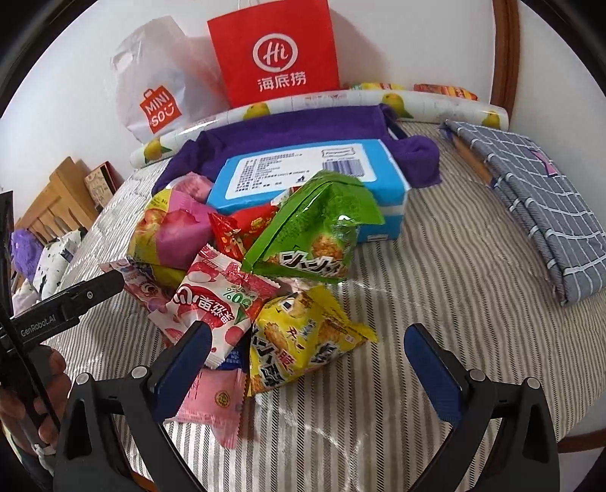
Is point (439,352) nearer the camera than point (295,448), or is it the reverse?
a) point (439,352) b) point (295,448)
a)
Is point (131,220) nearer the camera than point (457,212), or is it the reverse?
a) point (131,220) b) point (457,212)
b)
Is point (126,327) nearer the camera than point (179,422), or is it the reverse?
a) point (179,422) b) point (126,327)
a)
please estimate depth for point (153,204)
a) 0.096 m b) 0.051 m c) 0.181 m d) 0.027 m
c)
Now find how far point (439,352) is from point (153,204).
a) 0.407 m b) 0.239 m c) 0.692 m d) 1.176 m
b)
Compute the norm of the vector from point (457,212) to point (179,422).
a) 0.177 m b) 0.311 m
b)
